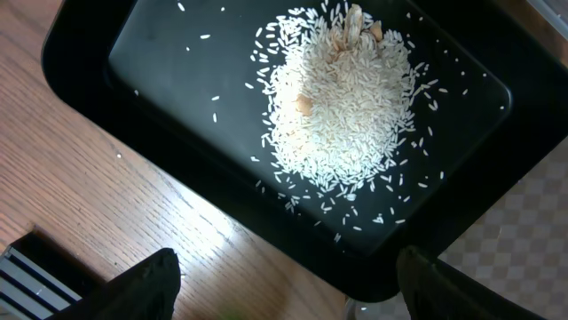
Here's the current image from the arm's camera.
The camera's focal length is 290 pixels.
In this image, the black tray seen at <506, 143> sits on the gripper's right.
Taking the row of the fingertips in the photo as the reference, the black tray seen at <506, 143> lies above it.
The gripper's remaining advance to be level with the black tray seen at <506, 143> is 10.9 cm.
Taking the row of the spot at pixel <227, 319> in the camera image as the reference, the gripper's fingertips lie above it.
